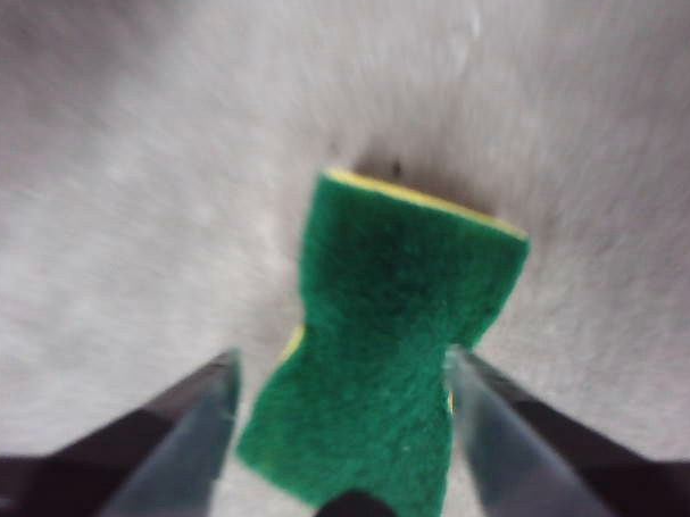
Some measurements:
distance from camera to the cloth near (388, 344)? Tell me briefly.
About 0.153 m.

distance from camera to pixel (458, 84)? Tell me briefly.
Somewhere near 0.185 m.

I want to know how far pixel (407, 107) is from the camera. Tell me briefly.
Somewhere near 0.187 m.

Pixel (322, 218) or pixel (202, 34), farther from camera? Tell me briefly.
Pixel (202, 34) is the farther one.

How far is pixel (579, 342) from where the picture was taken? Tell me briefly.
Looks like 0.180 m.

